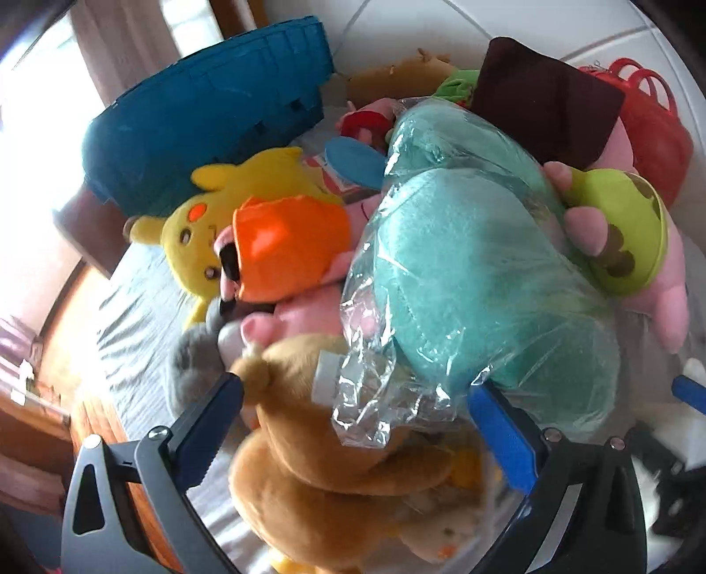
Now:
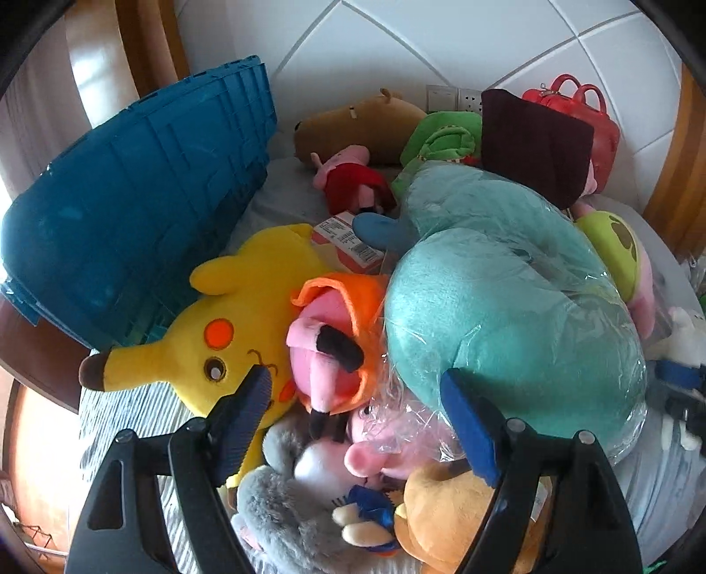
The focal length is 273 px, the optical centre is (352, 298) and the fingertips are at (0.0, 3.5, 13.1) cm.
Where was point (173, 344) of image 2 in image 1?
[170, 217]
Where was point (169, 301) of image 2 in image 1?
[183, 192]
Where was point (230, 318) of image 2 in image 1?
[207, 204]
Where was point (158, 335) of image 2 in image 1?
[168, 213]
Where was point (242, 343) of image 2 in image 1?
[207, 221]
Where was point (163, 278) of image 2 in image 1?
[181, 175]
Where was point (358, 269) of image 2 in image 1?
[337, 191]
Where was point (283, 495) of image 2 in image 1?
[191, 344]
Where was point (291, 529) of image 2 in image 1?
[181, 370]
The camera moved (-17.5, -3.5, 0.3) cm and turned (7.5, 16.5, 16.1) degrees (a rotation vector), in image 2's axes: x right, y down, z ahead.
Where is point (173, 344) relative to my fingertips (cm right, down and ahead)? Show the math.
In image 1: (170, 217)
Lens distortion: too large to triangulate
Depth ~ 20.1 cm
Right of the camera ~ -15.8 cm
Down from the camera ~ 4.1 cm
From the fingertips = (right, down, depth) - fingertips = (-15.8, 4.1, 20.1) - (0.0, 3.5, 13.1) = (-15.8, 0.6, 7.0) cm
Between the fingers? no
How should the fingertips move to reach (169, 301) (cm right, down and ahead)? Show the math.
In image 1: (183, 192)
Lens distortion: too large to triangulate
Depth ~ 27.5 cm
Right of the camera ~ -22.0 cm
Down from the camera ~ 0.4 cm
From the fingertips = (right, down, depth) - fingertips = (-22.0, 0.4, 27.5) - (0.0, 3.5, 13.1) = (-22.0, -3.1, 14.4) cm
Between the fingers? no
